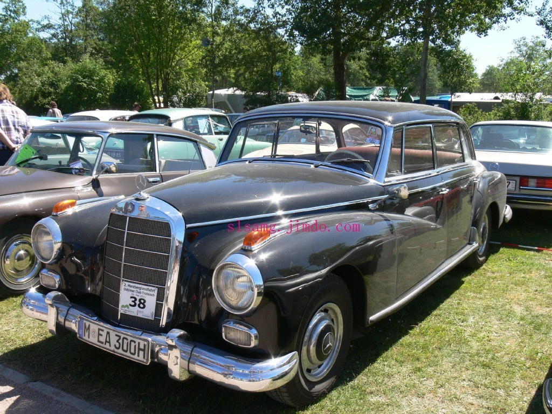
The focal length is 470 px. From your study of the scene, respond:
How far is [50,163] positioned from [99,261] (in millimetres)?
2645

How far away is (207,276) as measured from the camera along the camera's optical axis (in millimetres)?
2584

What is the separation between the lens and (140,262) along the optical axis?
9.19ft

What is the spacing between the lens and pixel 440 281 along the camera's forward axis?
5.10m

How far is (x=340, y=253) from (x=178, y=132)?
12.9 feet

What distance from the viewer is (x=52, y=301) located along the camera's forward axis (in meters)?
2.95

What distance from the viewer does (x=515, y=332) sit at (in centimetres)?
388

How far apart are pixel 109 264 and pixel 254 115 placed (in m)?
1.99

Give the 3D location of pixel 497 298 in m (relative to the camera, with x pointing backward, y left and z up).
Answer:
(-4.59, -2.15, -0.89)

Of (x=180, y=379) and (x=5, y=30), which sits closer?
(x=180, y=379)

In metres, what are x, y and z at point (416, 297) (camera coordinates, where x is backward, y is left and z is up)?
(-4.65, -1.38, -0.89)

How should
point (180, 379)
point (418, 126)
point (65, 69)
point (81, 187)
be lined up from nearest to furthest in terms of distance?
point (180, 379)
point (418, 126)
point (81, 187)
point (65, 69)

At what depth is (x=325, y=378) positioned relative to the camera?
2904 millimetres

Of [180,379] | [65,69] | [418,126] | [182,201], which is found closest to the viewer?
[180,379]

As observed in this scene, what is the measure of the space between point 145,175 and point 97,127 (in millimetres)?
746

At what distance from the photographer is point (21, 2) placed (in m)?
41.8

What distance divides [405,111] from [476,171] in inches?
59.8

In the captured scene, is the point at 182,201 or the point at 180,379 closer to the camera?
the point at 180,379

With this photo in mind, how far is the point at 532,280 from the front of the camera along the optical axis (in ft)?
16.6

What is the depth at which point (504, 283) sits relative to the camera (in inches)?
197

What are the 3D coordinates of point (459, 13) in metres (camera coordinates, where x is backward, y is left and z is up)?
(-17.30, -6.71, 7.06)

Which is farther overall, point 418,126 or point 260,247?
point 418,126

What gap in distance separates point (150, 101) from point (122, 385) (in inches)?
1263
